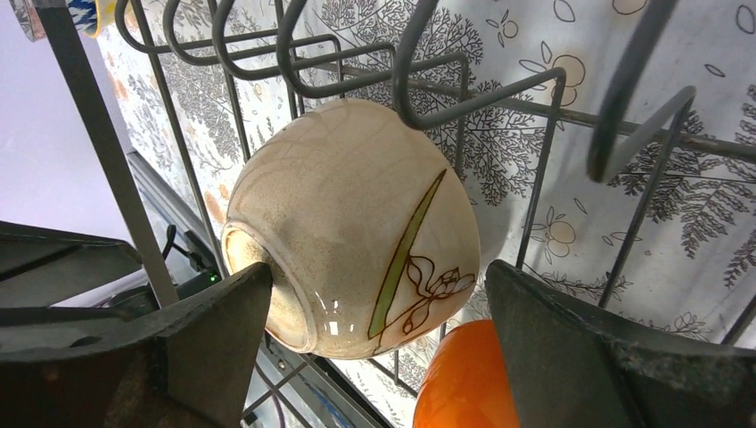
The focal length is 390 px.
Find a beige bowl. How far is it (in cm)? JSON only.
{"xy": [357, 214], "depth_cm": 12.4}
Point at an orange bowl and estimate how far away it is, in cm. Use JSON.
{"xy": [464, 379], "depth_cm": 15.3}
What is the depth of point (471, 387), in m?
0.149
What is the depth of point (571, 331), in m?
0.082
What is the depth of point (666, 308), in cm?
13.4
